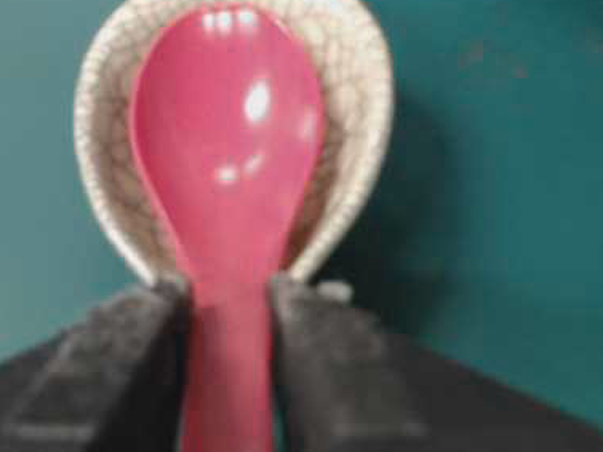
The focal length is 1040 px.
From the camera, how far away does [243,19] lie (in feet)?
0.689

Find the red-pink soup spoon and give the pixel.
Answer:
[224, 179]

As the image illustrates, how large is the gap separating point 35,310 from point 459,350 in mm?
86

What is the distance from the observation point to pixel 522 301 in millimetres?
208

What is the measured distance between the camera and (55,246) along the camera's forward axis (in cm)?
22.0

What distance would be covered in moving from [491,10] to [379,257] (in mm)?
77

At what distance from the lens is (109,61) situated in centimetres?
21.5

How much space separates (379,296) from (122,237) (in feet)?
0.177

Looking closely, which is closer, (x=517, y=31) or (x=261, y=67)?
(x=261, y=67)

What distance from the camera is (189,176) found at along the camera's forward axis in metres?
0.193

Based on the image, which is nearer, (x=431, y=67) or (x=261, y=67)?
(x=261, y=67)

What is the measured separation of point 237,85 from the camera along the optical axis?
0.667 feet

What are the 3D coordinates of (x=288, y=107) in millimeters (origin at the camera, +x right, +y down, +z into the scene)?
(-2, -23, 199)

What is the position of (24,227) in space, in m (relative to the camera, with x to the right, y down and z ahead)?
(-0.060, 0.000, 0.224)

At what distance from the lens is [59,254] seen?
219 millimetres

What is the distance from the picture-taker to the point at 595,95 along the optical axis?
9.39 inches

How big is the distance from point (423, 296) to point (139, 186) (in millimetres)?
61
